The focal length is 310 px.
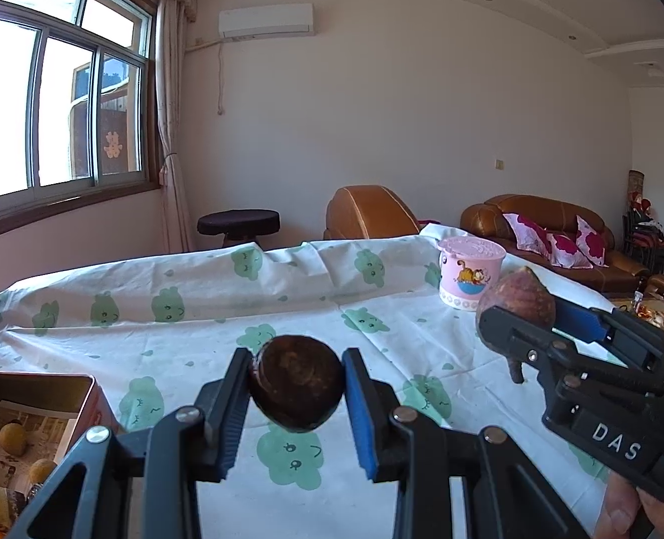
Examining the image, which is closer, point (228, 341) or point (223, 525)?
point (223, 525)

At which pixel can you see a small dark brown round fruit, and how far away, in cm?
(297, 383), 9.9 cm

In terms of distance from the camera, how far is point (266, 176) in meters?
2.366

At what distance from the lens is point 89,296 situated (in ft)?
1.011

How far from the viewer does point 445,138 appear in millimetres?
2353

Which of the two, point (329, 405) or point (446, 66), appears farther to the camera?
point (446, 66)

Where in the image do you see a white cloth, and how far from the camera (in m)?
(216, 318), 0.352 m

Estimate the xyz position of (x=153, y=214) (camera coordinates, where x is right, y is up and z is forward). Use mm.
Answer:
(-1287, 417, 1931)

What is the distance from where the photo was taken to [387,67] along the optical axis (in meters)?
2.135

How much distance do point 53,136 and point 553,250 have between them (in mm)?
3337

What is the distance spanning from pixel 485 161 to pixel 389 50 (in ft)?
4.235

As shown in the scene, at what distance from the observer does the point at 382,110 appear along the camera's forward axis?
2.259m

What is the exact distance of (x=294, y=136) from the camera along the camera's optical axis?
2.285 m

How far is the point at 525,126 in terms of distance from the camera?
2318 mm

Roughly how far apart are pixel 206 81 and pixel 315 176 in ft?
4.151

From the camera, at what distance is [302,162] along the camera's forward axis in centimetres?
235.5

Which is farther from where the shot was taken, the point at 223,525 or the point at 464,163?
the point at 464,163

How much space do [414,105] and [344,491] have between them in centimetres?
268.8

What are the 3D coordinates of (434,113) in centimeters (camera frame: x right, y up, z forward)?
(90.9, 133.5, 227.8)

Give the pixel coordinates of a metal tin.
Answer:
[31, 383]
